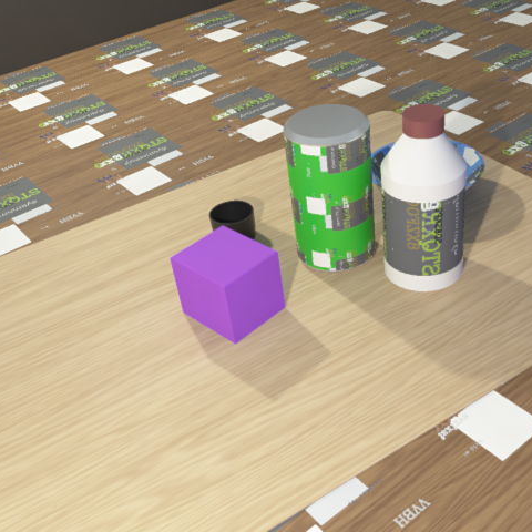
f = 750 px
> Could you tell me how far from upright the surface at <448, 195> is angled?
0°
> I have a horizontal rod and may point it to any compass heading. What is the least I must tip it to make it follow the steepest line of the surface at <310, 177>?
90°
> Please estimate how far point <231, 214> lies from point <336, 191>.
5.7 inches
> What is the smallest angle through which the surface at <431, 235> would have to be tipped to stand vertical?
0°
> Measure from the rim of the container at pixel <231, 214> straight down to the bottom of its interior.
0.8 inches
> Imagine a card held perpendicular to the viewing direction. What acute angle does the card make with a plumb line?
36°
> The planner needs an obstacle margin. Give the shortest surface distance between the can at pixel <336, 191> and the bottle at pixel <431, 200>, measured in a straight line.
0.5 inches
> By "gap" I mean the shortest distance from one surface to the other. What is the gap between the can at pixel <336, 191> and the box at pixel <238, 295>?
1.8 inches
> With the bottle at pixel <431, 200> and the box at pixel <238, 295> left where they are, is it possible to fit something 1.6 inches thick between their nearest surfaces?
yes
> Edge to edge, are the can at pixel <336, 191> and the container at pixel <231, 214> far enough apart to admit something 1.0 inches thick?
yes
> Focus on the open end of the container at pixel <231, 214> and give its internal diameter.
1.4 inches
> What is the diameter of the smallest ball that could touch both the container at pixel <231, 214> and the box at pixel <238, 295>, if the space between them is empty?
1.8 inches
